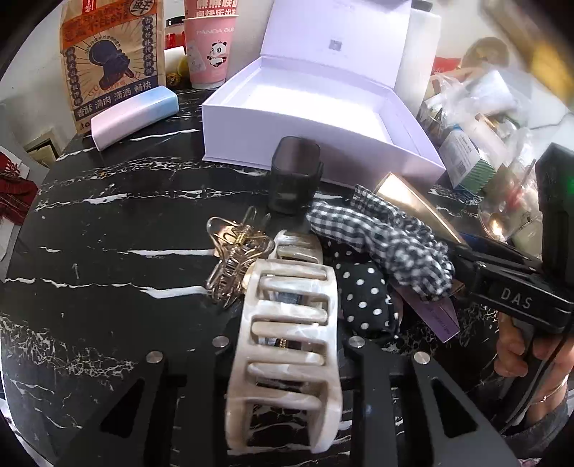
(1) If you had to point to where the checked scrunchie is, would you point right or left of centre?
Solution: right
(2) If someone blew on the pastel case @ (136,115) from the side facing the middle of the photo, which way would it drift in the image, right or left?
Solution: left
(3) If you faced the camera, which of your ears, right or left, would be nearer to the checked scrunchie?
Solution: left
